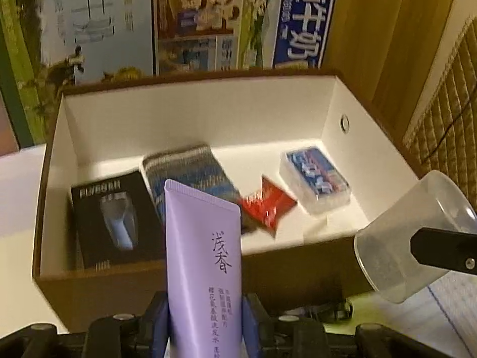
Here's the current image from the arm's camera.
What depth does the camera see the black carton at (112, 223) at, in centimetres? 35.2
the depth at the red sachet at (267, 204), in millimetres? 406
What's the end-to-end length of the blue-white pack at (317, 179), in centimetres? 9.2
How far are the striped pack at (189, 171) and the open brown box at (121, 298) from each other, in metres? 0.211
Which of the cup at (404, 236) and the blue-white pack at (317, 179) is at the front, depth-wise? cup
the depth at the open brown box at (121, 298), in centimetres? 26.1
